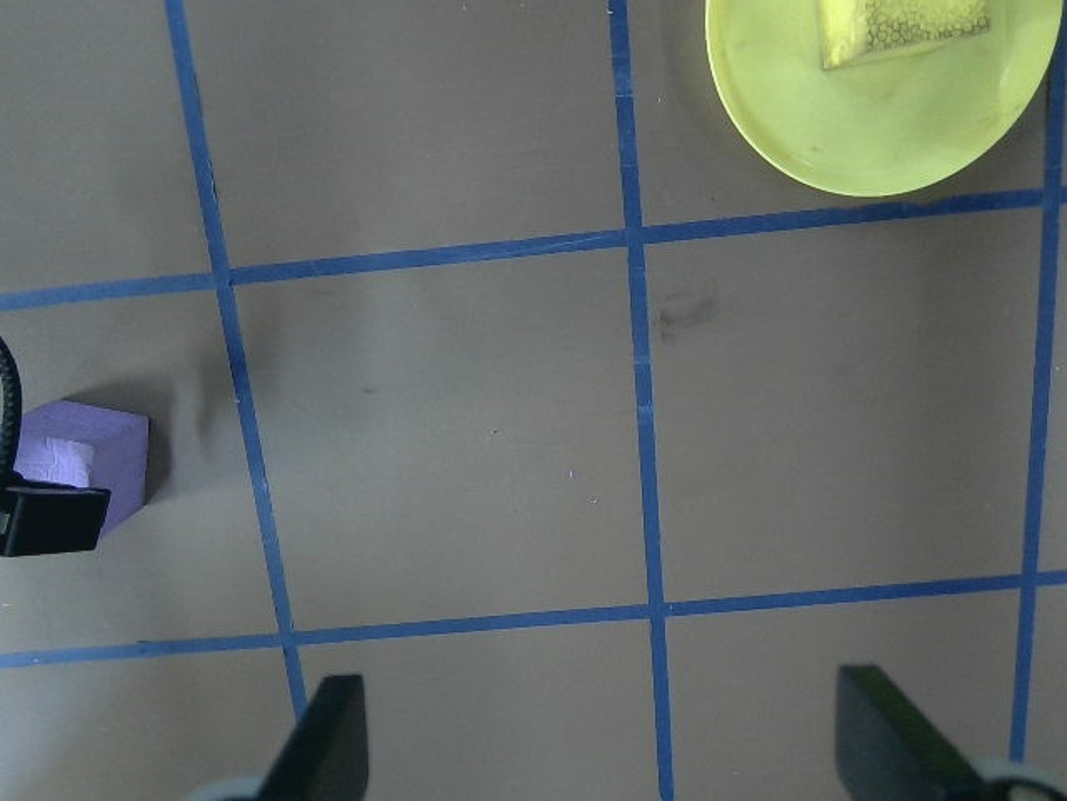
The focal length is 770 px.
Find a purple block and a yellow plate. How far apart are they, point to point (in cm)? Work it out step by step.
Purple block: at (82, 466), depth: about 42.5 cm
Yellow plate: at (801, 117), depth: about 42.8 cm
Gap in the image plane: about 44.3 cm
Depth gap = 42.8 - 42.5 = 0.3 cm
Distance = sqrt(gap in the image plane^2 + depth gap^2) = sqrt(44.3^2 + 0.3^2) = 44.3 cm
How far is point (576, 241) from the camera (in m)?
0.45
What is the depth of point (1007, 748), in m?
0.53
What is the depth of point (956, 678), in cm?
51.4
